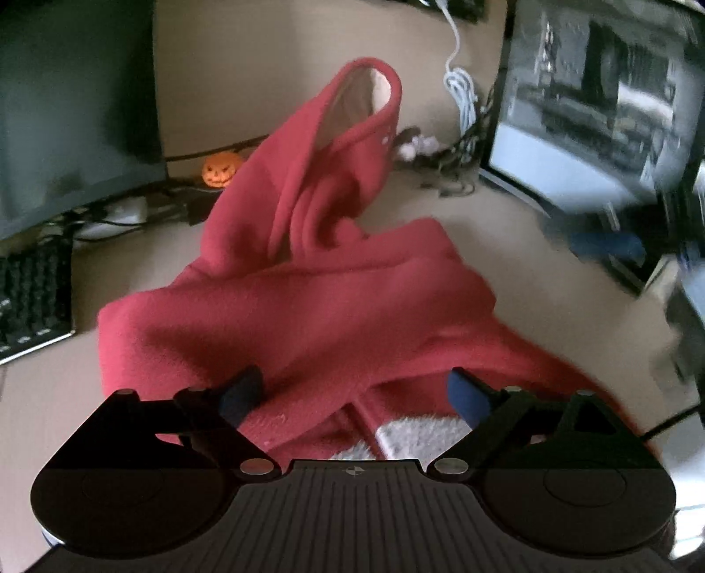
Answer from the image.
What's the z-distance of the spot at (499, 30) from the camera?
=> Around 43.2 cm.
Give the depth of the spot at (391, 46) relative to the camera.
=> Around 40.2 cm.
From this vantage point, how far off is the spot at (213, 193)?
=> Around 37.6 cm.
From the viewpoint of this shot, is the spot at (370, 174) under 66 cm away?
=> Yes.
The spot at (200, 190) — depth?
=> Around 37.4 cm.
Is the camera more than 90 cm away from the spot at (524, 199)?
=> No.
